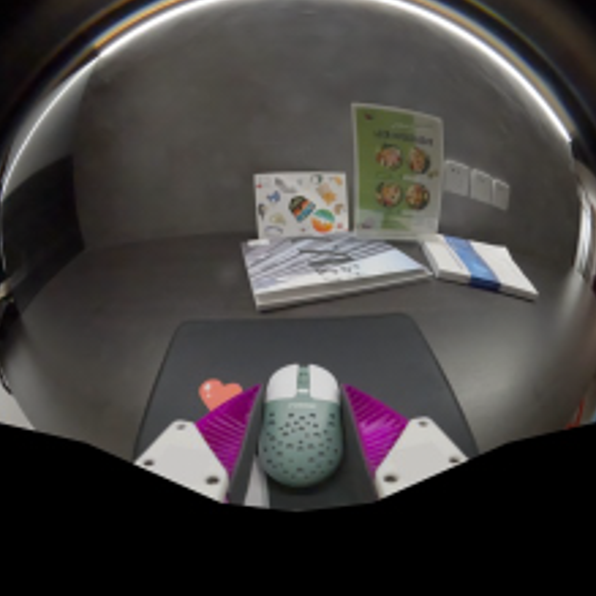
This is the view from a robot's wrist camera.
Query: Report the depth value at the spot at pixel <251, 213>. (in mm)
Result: 550
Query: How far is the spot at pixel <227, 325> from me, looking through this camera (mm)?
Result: 283
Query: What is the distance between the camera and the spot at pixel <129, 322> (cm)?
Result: 28
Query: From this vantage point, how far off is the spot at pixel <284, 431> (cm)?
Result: 13
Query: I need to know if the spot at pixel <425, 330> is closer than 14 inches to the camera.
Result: Yes
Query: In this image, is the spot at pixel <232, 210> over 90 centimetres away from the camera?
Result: No
